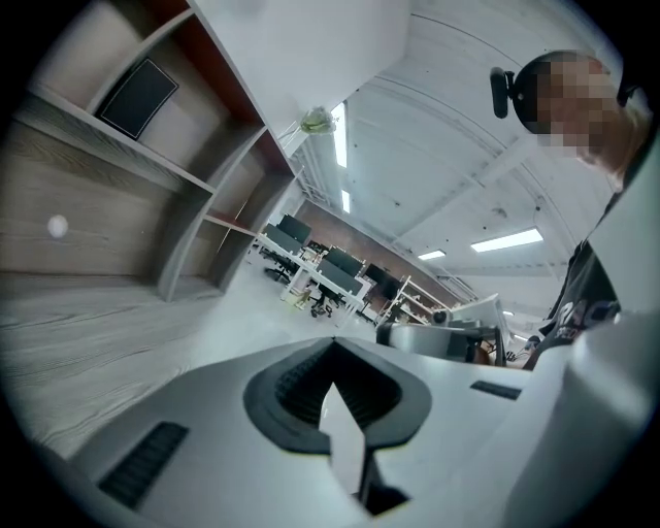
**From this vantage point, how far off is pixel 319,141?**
8.3 feet

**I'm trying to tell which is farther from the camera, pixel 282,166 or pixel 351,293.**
pixel 351,293

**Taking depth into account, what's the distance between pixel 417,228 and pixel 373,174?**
5.4 feet

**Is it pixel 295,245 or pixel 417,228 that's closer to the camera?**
pixel 295,245

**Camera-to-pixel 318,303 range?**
9.7 feet

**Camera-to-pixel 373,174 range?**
8.8 feet

